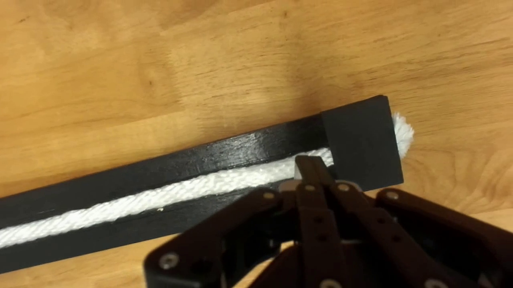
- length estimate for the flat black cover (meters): 0.069
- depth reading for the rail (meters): 0.235
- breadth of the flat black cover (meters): 0.049
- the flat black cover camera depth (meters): 0.225
